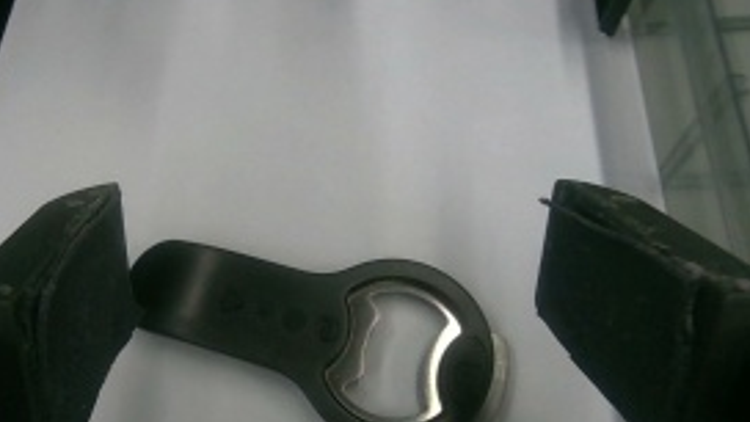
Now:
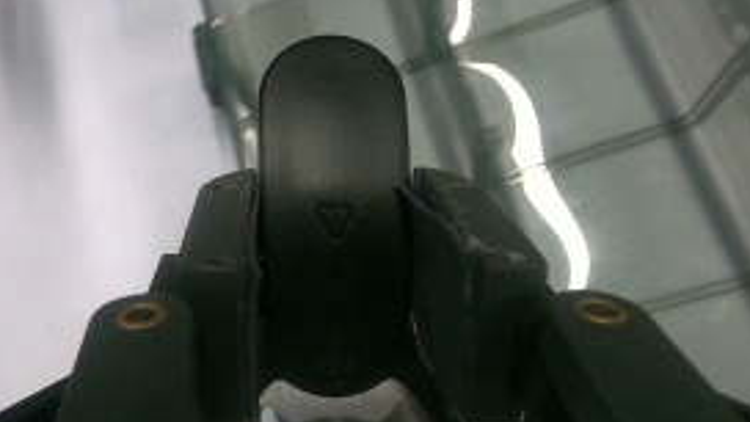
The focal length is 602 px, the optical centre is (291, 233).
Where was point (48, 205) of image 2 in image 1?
[319, 68]
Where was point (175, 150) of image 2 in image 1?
[501, 42]
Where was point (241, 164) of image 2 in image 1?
[592, 74]
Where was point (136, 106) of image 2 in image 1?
out of view
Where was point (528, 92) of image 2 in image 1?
out of view
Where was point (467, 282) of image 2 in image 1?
on the gripper
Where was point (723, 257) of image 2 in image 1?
out of view
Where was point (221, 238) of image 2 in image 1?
on the gripper
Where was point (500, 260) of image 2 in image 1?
on the gripper
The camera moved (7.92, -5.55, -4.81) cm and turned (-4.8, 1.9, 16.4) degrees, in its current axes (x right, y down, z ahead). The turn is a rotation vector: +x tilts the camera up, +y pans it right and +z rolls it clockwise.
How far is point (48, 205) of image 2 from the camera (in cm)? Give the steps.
In image 1: (319, 68)
Lens distortion: small
With the camera's turn undone = (319, 68) rotated by (4.8, -1.9, -16.4) degrees = (243, 15)
Shift in x = 243 − 48 = 195 px
Pixels from centre = 243 − 291 = -48 px
Depth = (focal length × move right − pixels from centre × move ahead) ÷ shift = (602 × 7.92 − (-48) × (-4.81)) ÷ 195 = (4767.84 − 230.88) ÷ 195 = 4536.96 ÷ 195 = 23.3 cm
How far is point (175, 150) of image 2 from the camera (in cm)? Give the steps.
In image 1: (501, 42)
Lens distortion: small
With the camera's turn undone = (501, 42) rotated by (4.8, -1.9, -16.4) degrees = (415, -63)
Shift in x = 415 − 175 = 240 px
Pixels from centre = 415 − 291 = 124 px
Depth = (focal length × move right − pixels from centre × move ahead) ÷ shift = (602 × 7.92 − 124 × (-4.81)) ÷ 240 = (4767.84 − (-596.44)) ÷ 240 = 5364.28 ÷ 240 = 22.4 cm
